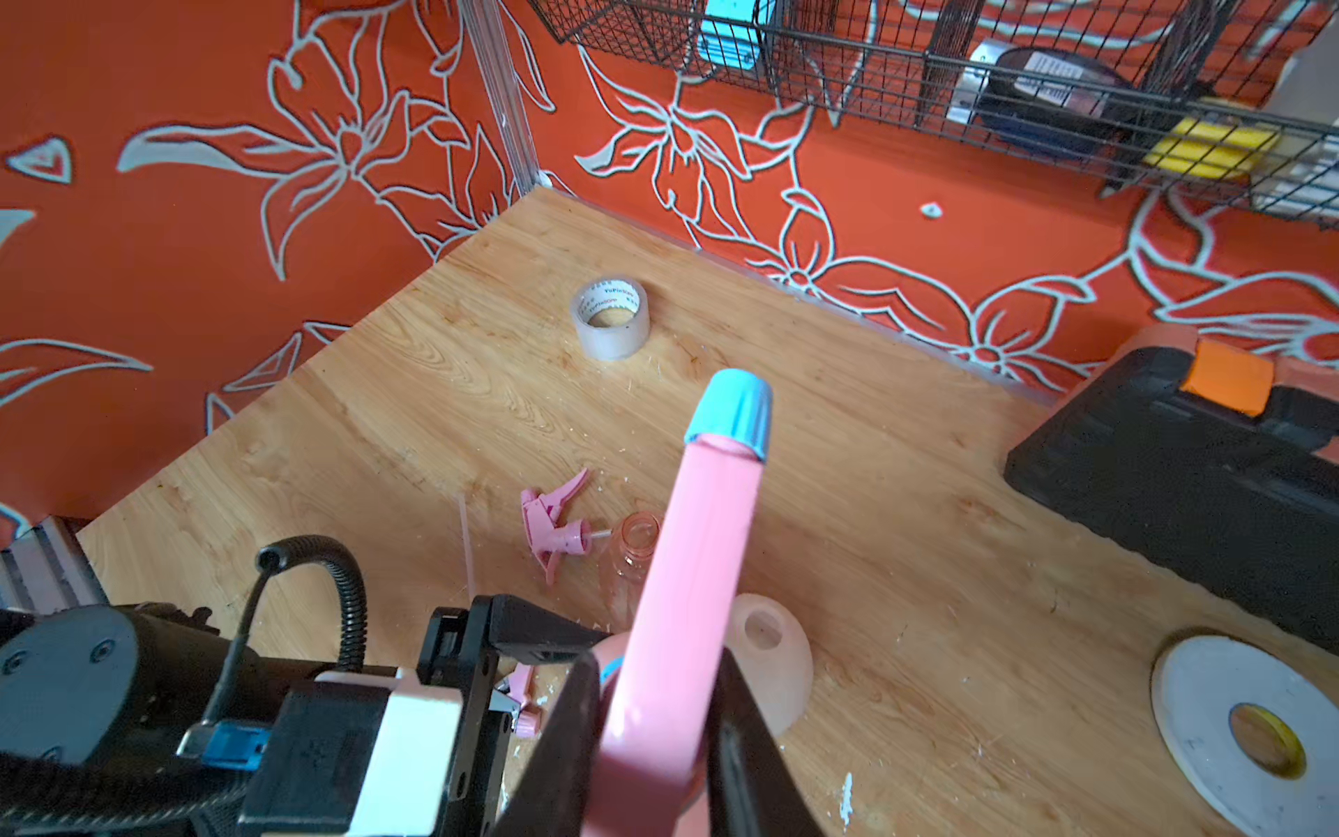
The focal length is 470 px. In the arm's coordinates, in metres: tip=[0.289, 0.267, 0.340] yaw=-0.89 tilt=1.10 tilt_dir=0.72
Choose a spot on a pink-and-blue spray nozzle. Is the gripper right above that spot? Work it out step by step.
Pink-and-blue spray nozzle: pixel (699, 536)
Where the gripper would land: (658, 675)
Error right in the picture ≈ 0.008 m
Error up in the picture ≈ 0.015 m
Picture right, in the arm's axes = (cos(yaw), sin(yaw)) = (cos(-0.89), sin(-0.89)) = (0.629, -0.777)
Picture up, in the arm's axes = (-sin(yaw), cos(yaw)) = (0.777, 0.629)
Move = error right × picture right + error up × picture up = 0.008 × (0.629, -0.777) + 0.015 × (0.777, 0.629) = (0.017, 0.003) m
New position = tip + move = (0.289, 0.267) + (0.017, 0.003) = (0.306, 0.270) m
Length of the move = √(0.017² + 0.003²) = 0.017 m
Lined up (within 0.02 m)? 0.017 < 0.02, so yes
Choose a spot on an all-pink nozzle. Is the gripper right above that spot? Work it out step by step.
All-pink nozzle: pixel (547, 527)
Where the gripper would land: (658, 675)
Error right in the picture ≈ -0.132 m
Error up in the picture ≈ 0.165 m
Picture right, in the arm's axes = (cos(yaw), sin(yaw)) = (cos(-0.89), sin(-0.89)) = (0.629, -0.777)
Picture up, in the arm's axes = (-sin(yaw), cos(yaw)) = (0.777, 0.629)
Move = error right × picture right + error up × picture up = -0.132 × (0.629, -0.777) + 0.165 × (0.777, 0.629) = (0.045, 0.206) m
New position = tip + move = (0.289, 0.267) + (0.045, 0.206) = (0.334, 0.473) m
Length of the move = √(0.045² + 0.206²) = 0.211 m
Lined up (within 0.02 m)? 0.211 ≥ 0.02, so no
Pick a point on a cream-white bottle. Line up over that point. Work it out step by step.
Cream-white bottle: pixel (768, 653)
Where the gripper would land: (658, 675)
Error right in the picture ≈ 0.047 m
Error up in the picture ≈ 0.039 m
Picture right, in the arm's axes = (cos(yaw), sin(yaw)) = (cos(-0.89), sin(-0.89)) = (0.629, -0.777)
Picture up, in the arm's axes = (-sin(yaw), cos(yaw)) = (0.777, 0.629)
Move = error right × picture right + error up × picture up = 0.047 × (0.629, -0.777) + 0.039 × (0.777, 0.629) = (0.060, -0.012) m
New position = tip + move = (0.289, 0.267) + (0.060, -0.012) = (0.349, 0.255) m
Length of the move = √(0.060² + (-0.012)²) = 0.061 m
Already lined up (within 0.02 m)? 0.061 ≥ 0.02, so no
